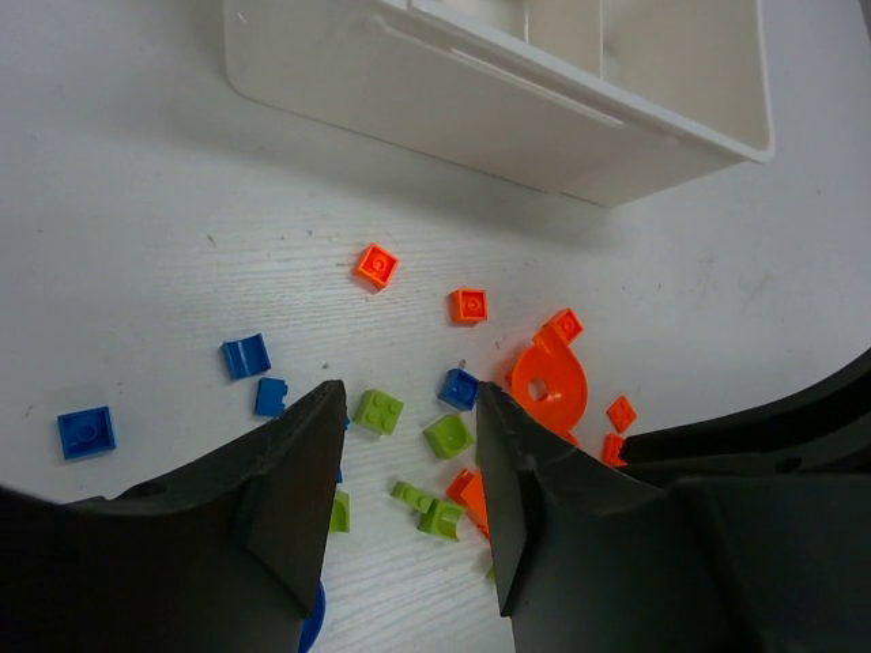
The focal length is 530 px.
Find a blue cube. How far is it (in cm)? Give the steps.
Location: (460, 387)
Opposite edges: (454, 406), (467, 373)
Size in pixels = sqrt((467 - 454)**2 + (406 - 373)**2) = 35 px
True size ~ 1.8 cm
Depth = focal length * true size / size in pixels = 530 * 1.8 / 35 = 27.3 cm
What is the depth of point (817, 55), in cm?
50.4
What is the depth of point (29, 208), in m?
0.199
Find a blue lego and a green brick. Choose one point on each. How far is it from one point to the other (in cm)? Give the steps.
Blue lego: pixel (86, 431), depth ~ 19.0 cm
Green brick: pixel (379, 411), depth ~ 23.6 cm
Difference across the image ~ 10.1 cm
Depth difference = 23.6 - 19.0 = 4.6 cm
Total distance = sqrt(difference across the image**2 + depth difference**2) = sqrt(10.1**2 + 4.6**2) = 11.1 cm
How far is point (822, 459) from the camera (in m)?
0.167
